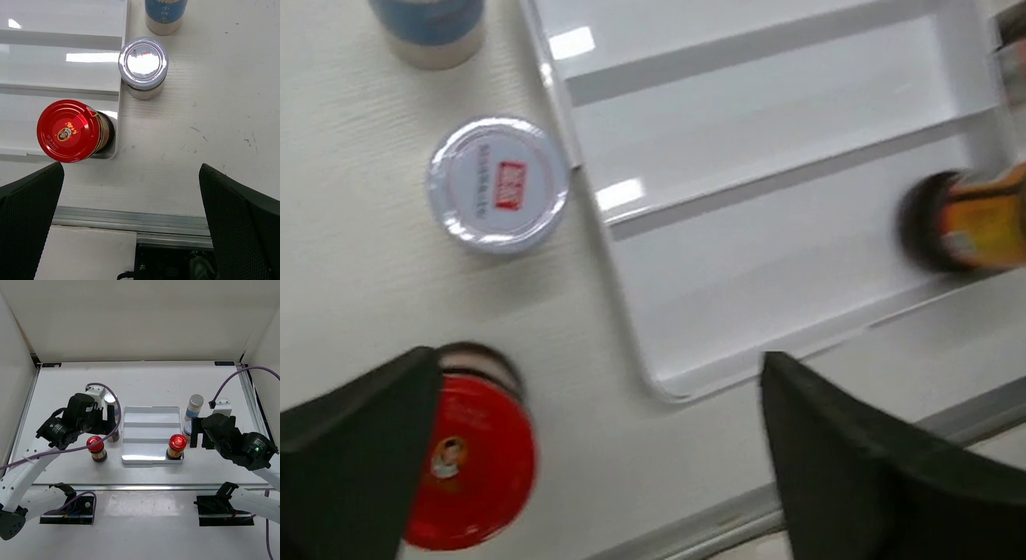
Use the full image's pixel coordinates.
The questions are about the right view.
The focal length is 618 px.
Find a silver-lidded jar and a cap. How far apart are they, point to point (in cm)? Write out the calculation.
Silver-lidded jar: pixel (498, 187), depth ≈ 26.5 cm
Cap: pixel (467, 446), depth ≈ 22.3 cm
Difference across the image ≈ 10.1 cm
Depth difference = 26.5 − 22.3 = 4.2 cm
Total distance = √(difference across the image² + depth difference²) = √(10.1² + 4.2²) = 10.9 cm
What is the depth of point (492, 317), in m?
0.360
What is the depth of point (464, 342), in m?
0.357
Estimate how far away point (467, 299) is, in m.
0.357
